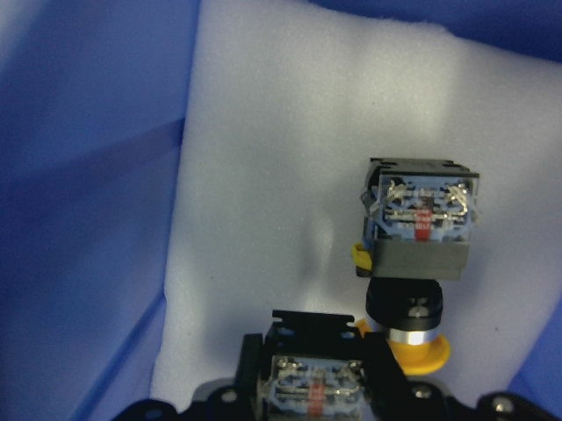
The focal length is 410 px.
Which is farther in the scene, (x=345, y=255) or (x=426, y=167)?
(x=345, y=255)

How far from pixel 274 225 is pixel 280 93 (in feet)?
0.183

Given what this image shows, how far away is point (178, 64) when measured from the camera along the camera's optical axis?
14.5 cm

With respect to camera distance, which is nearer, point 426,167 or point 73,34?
point 73,34

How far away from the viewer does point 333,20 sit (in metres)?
0.151

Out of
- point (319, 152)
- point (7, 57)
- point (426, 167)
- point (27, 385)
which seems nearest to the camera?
point (7, 57)

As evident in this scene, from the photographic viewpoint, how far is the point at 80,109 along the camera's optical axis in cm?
9.2

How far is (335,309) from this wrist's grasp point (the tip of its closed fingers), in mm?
35

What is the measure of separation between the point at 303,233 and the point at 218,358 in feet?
0.260

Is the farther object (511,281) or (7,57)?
(511,281)

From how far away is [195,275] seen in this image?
0.188 metres

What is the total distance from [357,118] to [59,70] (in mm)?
110

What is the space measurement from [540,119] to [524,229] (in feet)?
0.149

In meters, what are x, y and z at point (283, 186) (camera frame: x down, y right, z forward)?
(-0.010, 0.000, 0.172)

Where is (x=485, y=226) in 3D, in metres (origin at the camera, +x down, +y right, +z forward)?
(0.007, 0.085, 0.172)

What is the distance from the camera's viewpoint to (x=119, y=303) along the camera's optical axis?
0.143 m

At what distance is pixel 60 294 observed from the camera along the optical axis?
101 millimetres

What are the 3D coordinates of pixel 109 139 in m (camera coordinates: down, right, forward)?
(-0.019, -0.046, 0.108)

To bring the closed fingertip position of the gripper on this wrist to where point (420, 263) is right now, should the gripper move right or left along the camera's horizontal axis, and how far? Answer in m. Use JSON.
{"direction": "right", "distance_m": 0.037}

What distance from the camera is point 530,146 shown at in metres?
0.160

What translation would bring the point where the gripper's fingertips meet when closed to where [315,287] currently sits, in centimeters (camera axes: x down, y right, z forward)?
(-2.2, 0.3, 2.7)

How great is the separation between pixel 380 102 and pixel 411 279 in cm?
6.9

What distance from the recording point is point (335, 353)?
13.5 centimetres

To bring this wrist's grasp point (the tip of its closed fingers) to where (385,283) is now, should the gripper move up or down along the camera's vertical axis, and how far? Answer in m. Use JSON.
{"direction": "up", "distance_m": 0.030}

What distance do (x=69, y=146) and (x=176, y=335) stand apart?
0.133m

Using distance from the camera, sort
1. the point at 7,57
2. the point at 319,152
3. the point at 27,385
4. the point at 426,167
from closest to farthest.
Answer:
1. the point at 7,57
2. the point at 27,385
3. the point at 426,167
4. the point at 319,152

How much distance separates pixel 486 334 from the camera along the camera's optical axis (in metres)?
0.189
